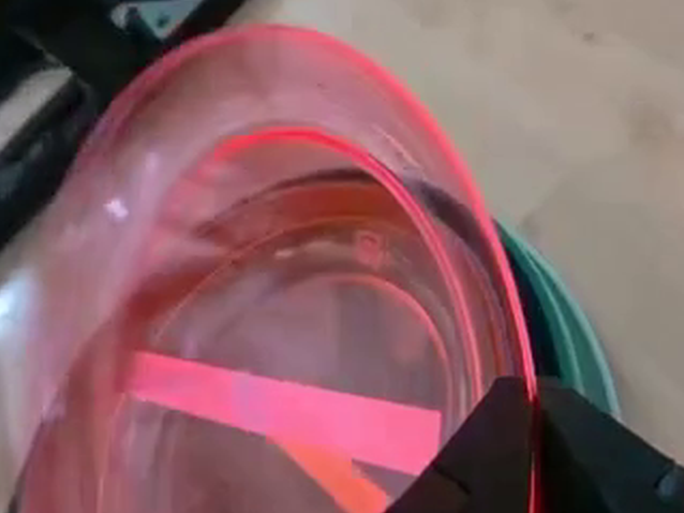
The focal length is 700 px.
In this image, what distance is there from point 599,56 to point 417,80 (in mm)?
98

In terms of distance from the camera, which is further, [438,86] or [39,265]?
[39,265]

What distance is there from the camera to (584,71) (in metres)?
0.298

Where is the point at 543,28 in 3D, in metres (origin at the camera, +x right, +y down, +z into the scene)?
(0.096, -0.109, 0.324)

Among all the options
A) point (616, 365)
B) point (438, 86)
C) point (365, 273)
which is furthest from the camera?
point (438, 86)

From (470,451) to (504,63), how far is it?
0.286 metres

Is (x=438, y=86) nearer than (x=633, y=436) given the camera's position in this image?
No

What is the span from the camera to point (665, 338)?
22.3 cm

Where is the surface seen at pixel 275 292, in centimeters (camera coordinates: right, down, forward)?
(-1.6, 0.9, 17.8)

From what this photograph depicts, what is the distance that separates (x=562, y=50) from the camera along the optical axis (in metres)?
0.311

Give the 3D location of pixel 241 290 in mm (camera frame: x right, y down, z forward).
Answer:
(-25, 9, 184)

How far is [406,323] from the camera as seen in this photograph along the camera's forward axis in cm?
15.4

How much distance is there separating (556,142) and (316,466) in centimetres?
19.1

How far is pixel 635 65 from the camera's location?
283 millimetres

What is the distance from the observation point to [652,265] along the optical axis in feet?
0.781

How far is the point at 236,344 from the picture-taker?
179 millimetres

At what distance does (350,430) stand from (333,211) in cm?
5.3

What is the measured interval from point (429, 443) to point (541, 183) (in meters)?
0.173

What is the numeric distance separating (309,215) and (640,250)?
5.34 inches

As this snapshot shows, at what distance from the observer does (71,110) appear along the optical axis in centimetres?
54.4

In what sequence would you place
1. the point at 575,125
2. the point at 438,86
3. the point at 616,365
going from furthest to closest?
the point at 438,86
the point at 575,125
the point at 616,365

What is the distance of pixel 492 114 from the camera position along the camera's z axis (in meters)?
0.318

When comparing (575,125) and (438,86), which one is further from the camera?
(438,86)
